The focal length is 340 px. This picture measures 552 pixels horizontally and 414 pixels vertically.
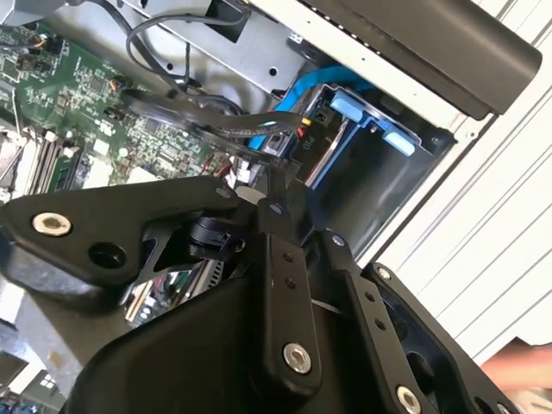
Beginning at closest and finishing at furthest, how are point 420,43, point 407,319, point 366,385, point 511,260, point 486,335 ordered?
point 366,385 < point 407,319 < point 420,43 < point 511,260 < point 486,335

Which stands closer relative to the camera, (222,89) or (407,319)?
(407,319)

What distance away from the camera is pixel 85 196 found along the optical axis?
80mm

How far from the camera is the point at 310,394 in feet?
0.20

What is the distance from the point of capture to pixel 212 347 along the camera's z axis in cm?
6.8

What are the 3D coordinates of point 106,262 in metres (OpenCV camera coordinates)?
(-0.035, 0.012, 0.071)

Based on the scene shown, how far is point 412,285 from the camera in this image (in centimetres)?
37.7

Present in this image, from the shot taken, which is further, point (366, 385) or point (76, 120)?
point (76, 120)

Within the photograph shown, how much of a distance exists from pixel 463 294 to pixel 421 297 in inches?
1.79

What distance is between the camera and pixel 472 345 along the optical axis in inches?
15.84

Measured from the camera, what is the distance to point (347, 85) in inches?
6.73

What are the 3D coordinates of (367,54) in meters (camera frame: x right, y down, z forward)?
(0.040, -0.065, 0.147)

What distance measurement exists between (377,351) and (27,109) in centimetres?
37.8

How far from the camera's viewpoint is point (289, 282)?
0.280 ft

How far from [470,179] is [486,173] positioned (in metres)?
0.01

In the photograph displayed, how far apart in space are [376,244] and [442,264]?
0.726ft

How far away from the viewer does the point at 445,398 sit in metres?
0.08

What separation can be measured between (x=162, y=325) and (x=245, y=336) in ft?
0.06

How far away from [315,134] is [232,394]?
0.447 feet

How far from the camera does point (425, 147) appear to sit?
6.94 inches

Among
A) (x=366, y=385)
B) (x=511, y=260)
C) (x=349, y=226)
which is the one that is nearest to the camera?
(x=366, y=385)

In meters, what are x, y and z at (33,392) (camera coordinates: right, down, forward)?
(-0.231, 0.178, 0.323)

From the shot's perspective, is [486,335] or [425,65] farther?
[486,335]
